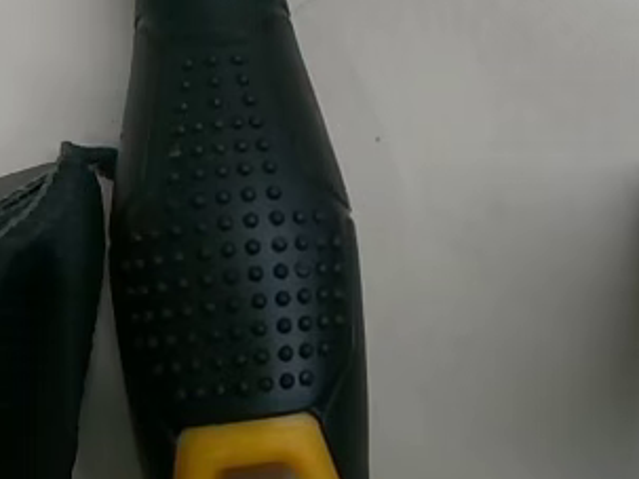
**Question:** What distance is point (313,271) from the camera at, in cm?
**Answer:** 8

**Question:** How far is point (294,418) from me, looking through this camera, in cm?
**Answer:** 8

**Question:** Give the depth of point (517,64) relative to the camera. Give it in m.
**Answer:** 0.10

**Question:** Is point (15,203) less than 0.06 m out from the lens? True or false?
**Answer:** False.

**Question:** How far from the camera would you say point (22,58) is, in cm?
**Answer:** 11

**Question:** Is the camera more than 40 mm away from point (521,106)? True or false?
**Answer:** True.

